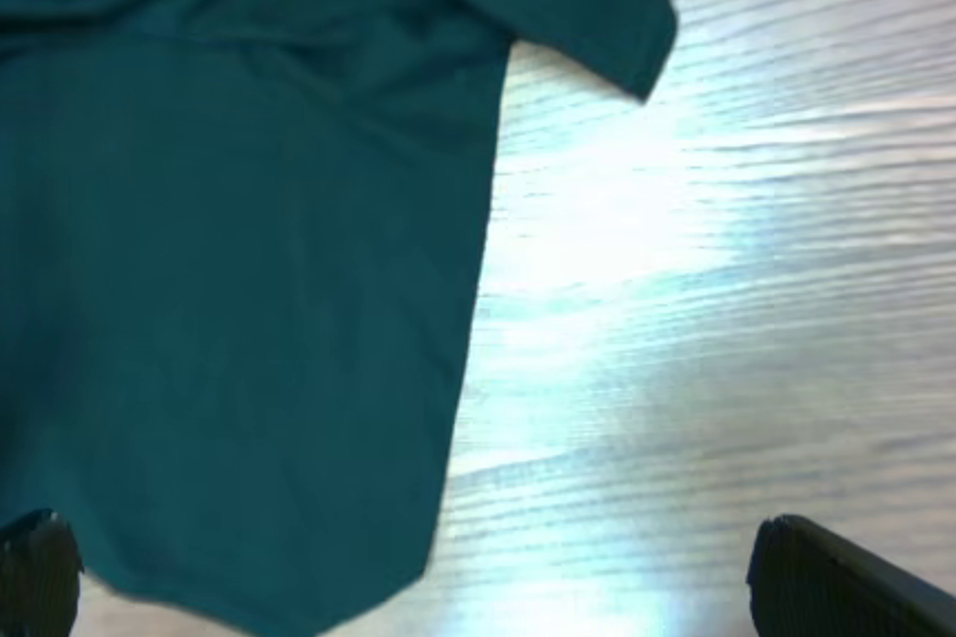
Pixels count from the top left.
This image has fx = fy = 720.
Is the shirt at (x=200, y=271) to your left, gripper-wise? Answer yes or no.
Yes
